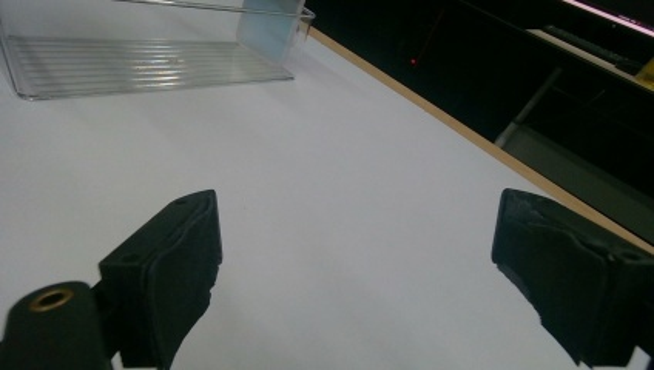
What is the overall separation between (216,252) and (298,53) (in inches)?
16.52

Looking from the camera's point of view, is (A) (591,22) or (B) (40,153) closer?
(B) (40,153)

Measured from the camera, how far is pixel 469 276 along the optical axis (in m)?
0.24

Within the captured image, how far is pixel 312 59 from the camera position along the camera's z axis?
46.5 cm

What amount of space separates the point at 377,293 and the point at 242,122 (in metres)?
0.18

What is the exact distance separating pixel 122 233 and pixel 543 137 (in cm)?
175.2

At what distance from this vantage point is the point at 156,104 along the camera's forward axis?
27.2 centimetres

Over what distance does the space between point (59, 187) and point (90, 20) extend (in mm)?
244

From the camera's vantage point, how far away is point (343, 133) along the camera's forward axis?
13.25 inches

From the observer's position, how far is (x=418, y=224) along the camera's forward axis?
268 mm

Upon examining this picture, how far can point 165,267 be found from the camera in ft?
0.21

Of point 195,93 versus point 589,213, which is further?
point 589,213

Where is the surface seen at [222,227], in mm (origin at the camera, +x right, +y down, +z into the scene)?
(-63, 26, 203)

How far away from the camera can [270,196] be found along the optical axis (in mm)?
236

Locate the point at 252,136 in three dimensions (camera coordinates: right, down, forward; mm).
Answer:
(-62, -41, 282)

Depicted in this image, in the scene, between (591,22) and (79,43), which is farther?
(591,22)

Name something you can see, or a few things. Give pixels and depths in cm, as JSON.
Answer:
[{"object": "tray", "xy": [141, 63], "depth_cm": 30.8}]

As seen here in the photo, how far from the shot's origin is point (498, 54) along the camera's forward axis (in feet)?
4.97
